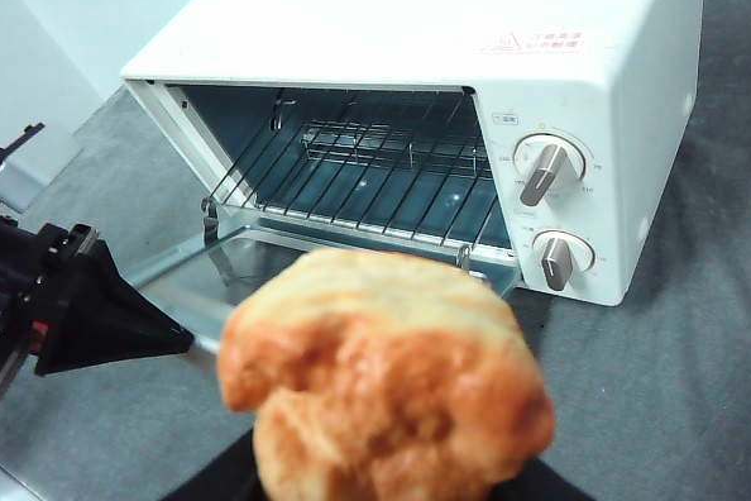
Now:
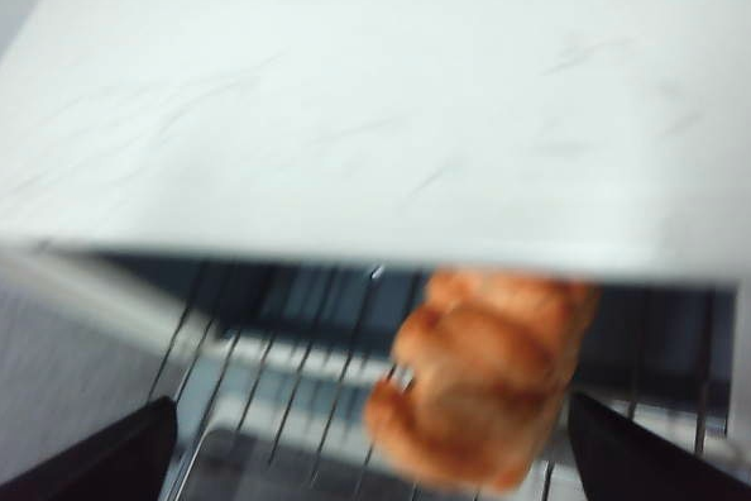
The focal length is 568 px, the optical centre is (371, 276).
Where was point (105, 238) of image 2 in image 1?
[253, 74]
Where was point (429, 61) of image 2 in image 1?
[394, 24]
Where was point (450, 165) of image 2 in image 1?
[391, 53]
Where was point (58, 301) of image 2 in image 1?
[176, 147]
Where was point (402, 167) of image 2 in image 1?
[376, 53]
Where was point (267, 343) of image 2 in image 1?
[286, 210]
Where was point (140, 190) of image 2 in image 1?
[271, 59]
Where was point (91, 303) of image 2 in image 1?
[194, 153]
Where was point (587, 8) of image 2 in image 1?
[445, 13]
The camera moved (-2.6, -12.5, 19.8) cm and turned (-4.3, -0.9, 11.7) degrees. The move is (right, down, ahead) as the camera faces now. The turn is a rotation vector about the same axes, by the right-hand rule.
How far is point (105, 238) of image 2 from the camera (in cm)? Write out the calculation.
Same point in image 1: (253, 74)
Lens distortion: small
With the camera's turn undone = (253, 74) rotated by (4.3, 0.9, -11.7) degrees = (215, 54)
Parallax in y = 54 − 238 = -184 px
Pixels from centre = 54 − 276 = -222 px
Depth = (focal length × move down − pixels from centre × move ahead) / parallax = (568 × (-12.5) − (-222) × 19.8) / (-184) = (-7100 − (-4395.6)) / (-184) = -2704.4 / (-184) = 14.7 cm
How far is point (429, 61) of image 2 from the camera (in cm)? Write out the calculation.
Same point in image 1: (394, 24)
Lens distortion: small
With the camera's turn undone = (394, 24) rotated by (4.3, 0.9, -11.7) degrees = (346, -29)
Parallax in y = -29 − 61 = -90 px
Pixels from centre = -29 − 276 = -305 px
Depth = (focal length × move down − pixels from centre × move ahead) / parallax = (568 × (-12.5) − (-305) × 19.8) / (-90) = (-7100 − (-6039)) / (-90) = -1061 / (-90) = 11.8 cm
